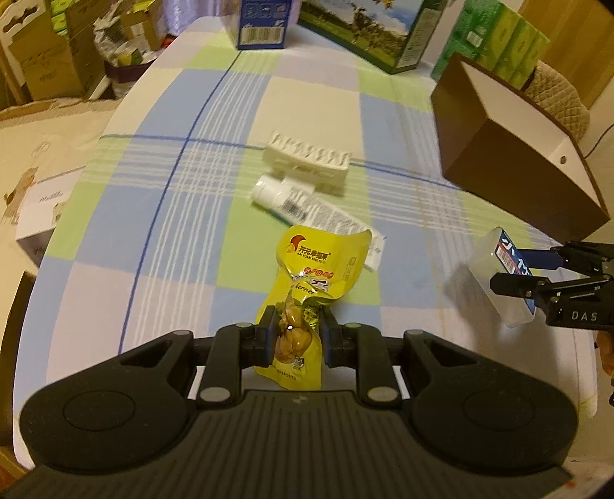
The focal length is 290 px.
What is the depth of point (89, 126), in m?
0.641
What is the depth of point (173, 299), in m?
0.221
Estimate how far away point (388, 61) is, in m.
0.464
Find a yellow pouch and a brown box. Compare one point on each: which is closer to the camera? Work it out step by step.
Yellow pouch: at (321, 265), depth ≈ 16.3 cm
Brown box: at (504, 149), depth ≈ 28.1 cm
Depths: 16.3 < 28.1
Closer to the camera: yellow pouch
